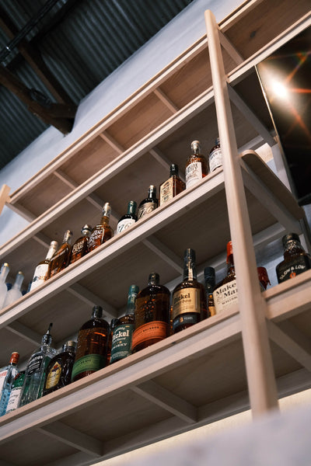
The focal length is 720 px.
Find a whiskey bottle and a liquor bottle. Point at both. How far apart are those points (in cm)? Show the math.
Whiskey bottle: pixel (188, 297), depth: about 240.3 cm
Liquor bottle: pixel (37, 370), depth: about 288.3 cm
Difference across the image: about 67.1 cm
Depth difference = 288.3 - 240.3 = 48.0 cm
Straight-line distance = sqrt(difference across the image^2 + depth difference^2) = sqrt(67.1^2 + 48.0^2) = 82.5 cm
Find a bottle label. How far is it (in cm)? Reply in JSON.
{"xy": [121, 342], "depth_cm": 253.5}
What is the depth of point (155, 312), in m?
2.519
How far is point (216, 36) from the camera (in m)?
2.937
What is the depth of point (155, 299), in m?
2.564
